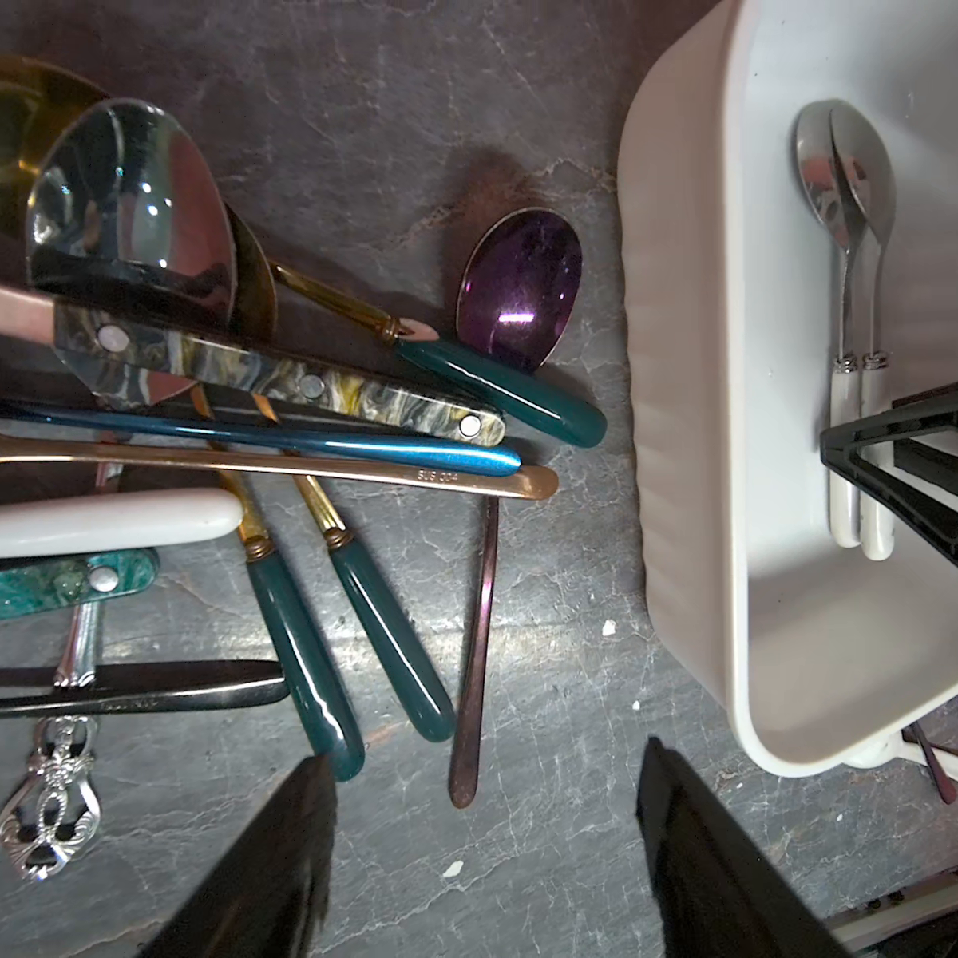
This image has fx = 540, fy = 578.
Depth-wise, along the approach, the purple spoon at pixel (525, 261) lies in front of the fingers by 10.0cm.
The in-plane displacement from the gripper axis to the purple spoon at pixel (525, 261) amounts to 1.0cm right and 7.0cm up.
